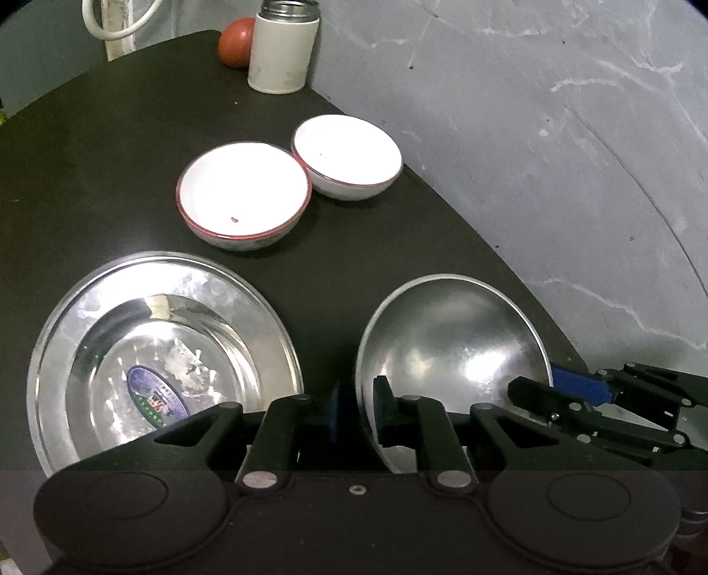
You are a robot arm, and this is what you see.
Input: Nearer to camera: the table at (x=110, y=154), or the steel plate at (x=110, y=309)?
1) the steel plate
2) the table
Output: 1) the steel plate
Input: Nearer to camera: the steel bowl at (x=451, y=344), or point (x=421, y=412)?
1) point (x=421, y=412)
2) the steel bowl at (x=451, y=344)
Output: 1) point (x=421, y=412)
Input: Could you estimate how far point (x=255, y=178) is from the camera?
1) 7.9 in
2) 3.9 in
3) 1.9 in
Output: 1) 7.9 in
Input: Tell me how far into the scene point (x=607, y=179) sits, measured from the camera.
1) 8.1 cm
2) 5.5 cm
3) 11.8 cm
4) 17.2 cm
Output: 4) 17.2 cm
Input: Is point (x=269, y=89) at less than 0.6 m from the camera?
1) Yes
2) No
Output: 1) Yes
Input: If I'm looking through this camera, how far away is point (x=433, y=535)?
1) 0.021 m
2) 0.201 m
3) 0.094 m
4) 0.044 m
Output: 4) 0.044 m
